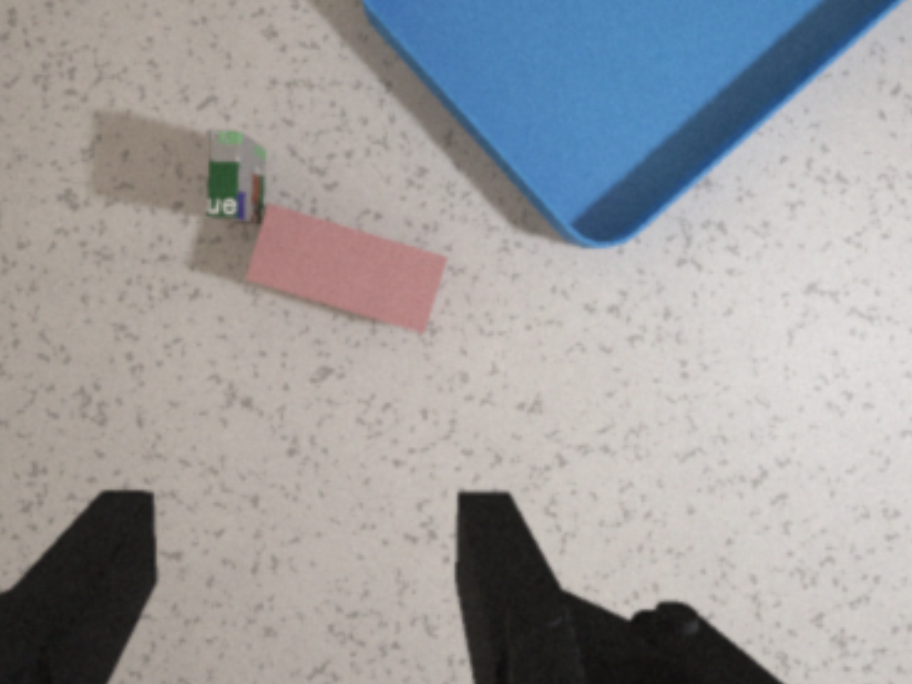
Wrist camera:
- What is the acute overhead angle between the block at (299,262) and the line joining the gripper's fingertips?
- 16 deg
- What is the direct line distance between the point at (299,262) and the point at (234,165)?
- 5.5 cm
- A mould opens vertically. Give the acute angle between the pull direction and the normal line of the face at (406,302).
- 0 deg
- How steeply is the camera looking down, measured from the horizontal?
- 84 deg
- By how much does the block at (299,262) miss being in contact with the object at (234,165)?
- 0.6 cm
